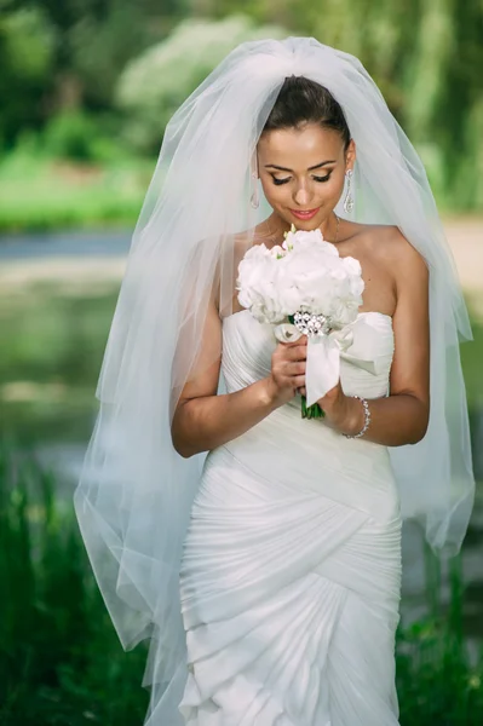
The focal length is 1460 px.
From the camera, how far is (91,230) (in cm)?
1872

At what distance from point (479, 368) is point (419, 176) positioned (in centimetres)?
831

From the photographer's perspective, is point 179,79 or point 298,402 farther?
point 179,79

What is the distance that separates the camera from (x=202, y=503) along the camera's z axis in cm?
310

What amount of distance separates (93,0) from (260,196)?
15.9m

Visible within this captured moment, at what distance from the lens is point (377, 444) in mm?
3115

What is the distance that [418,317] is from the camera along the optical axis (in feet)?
10.1

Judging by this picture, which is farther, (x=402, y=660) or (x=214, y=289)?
(x=402, y=660)

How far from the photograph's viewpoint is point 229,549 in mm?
3041

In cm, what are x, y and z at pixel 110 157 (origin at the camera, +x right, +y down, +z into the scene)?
(-168, -264, 1877)

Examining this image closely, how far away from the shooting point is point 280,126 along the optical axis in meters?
3.01

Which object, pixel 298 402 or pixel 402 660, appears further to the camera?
pixel 402 660

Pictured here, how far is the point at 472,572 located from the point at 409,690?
207 cm

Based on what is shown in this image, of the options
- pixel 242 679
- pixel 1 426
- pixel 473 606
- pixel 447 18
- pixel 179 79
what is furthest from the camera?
pixel 179 79

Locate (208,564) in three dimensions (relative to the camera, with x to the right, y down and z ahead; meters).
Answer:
(-0.07, 0.42, 3.05)

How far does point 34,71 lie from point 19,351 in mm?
6510

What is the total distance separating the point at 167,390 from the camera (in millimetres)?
3367

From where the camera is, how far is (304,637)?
9.76 feet

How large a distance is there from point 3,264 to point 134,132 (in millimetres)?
2382

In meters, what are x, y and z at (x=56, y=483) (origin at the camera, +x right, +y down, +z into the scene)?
(-1.00, 0.65, 7.89)

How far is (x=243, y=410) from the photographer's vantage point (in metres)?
2.92

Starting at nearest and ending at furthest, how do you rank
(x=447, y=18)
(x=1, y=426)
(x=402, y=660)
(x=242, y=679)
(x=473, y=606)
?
(x=242, y=679) → (x=402, y=660) → (x=473, y=606) → (x=1, y=426) → (x=447, y=18)

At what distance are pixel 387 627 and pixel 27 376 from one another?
9362 mm
